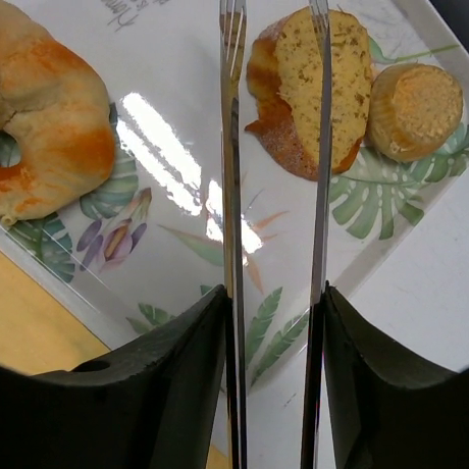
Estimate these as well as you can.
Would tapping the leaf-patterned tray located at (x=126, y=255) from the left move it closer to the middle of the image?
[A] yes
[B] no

A

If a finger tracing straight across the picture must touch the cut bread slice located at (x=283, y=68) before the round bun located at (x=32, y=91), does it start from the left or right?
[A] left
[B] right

B

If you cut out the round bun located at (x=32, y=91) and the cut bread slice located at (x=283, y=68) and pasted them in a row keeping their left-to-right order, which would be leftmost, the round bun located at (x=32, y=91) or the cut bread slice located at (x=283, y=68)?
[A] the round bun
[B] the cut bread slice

A

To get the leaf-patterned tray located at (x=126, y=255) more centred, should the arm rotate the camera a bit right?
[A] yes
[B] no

B

